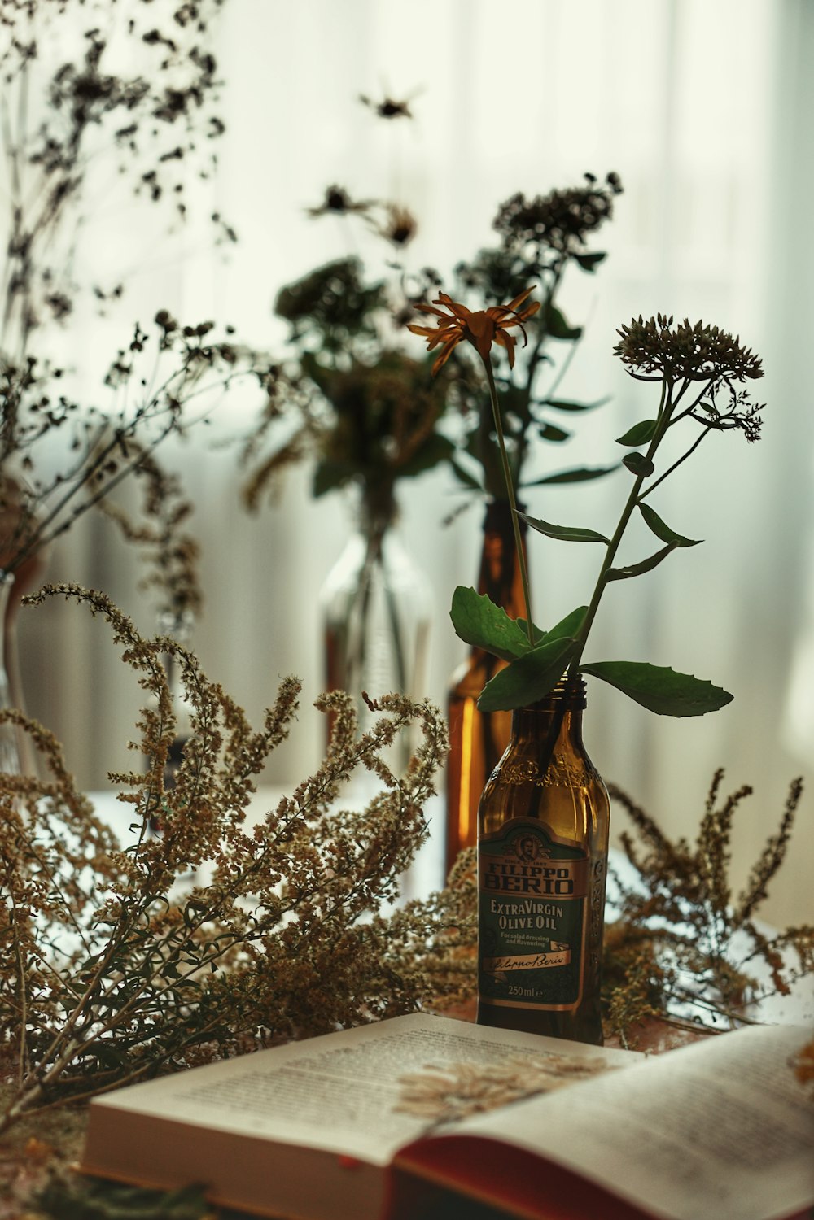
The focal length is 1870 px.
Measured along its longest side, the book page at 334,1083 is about 0.222 meters.
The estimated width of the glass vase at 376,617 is 0.084 meters.
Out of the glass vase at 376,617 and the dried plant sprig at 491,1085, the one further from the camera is the glass vase.
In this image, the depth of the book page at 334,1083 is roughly 0.777 meters.
